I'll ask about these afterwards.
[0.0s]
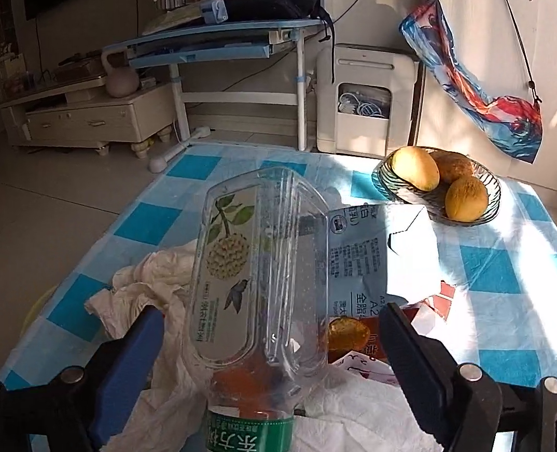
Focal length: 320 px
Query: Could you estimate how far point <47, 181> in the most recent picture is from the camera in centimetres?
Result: 134.3 cm
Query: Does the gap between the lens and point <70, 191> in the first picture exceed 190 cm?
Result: No
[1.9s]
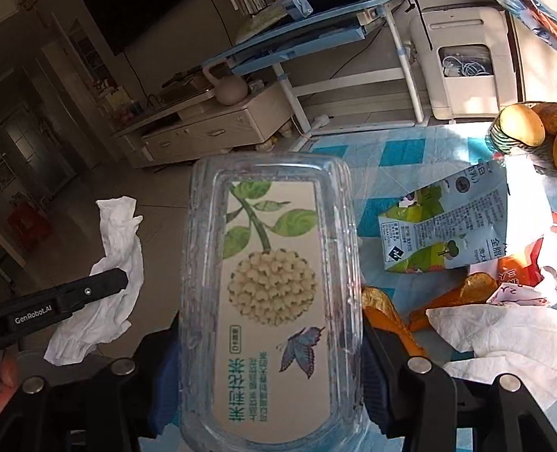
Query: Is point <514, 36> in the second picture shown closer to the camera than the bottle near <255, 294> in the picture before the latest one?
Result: No
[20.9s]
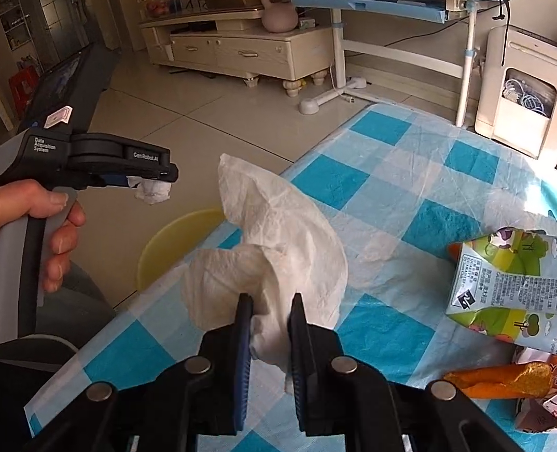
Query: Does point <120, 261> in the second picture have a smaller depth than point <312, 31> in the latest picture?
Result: Yes
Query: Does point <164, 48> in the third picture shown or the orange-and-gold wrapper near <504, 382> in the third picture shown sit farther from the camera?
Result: Point <164, 48> in the third picture shown
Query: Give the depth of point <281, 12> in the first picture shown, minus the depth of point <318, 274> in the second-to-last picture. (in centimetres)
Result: 67.5 cm
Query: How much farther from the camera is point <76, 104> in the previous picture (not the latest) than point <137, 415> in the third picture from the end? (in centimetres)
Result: 311.6 cm
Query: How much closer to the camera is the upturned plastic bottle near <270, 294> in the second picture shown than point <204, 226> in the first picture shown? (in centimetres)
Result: 5.2 cm
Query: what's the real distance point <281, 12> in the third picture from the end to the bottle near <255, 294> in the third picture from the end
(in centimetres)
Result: 91.7 cm
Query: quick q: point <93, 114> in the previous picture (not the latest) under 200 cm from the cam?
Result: No
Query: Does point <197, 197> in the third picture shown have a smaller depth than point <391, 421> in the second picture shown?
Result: No
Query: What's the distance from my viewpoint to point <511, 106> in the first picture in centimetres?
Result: 80.6 cm
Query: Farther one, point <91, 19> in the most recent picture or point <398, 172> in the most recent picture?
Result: Point <91, 19> in the most recent picture
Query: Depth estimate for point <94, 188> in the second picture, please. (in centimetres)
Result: 308.8 cm
